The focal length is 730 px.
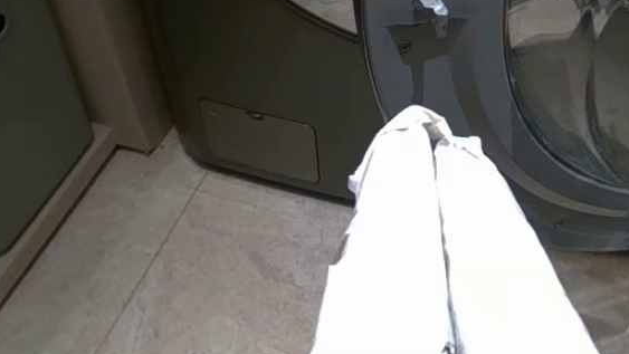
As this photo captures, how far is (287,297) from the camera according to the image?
0.96 meters

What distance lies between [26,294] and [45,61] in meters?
0.31

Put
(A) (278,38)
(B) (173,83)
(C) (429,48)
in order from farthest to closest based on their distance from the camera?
(B) (173,83) → (A) (278,38) → (C) (429,48)

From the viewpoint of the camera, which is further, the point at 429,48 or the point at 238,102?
the point at 238,102

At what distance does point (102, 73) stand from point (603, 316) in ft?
2.44

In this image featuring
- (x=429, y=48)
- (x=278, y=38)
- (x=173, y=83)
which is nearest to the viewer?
(x=429, y=48)

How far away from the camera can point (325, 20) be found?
2.588 feet

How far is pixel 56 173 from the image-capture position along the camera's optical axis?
40.32 inches

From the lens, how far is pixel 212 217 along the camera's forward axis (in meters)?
1.06

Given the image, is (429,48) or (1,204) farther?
(1,204)

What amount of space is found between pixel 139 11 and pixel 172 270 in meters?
0.35

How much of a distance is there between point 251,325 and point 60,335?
243 mm

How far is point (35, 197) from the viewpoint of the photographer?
0.99m

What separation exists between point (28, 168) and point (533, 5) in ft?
2.45

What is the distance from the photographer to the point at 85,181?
1079 mm

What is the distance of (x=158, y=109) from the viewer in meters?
1.12

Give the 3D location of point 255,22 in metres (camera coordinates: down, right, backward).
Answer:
(-0.176, -0.067, -0.843)

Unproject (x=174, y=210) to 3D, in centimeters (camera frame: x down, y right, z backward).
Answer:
(4.8, -20.0, -106.9)

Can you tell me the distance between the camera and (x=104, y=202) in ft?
3.57

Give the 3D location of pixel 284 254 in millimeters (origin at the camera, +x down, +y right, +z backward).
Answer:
(105, -41, -1006)

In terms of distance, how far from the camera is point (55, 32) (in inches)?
37.55

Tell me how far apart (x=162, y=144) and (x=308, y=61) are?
1.273 feet
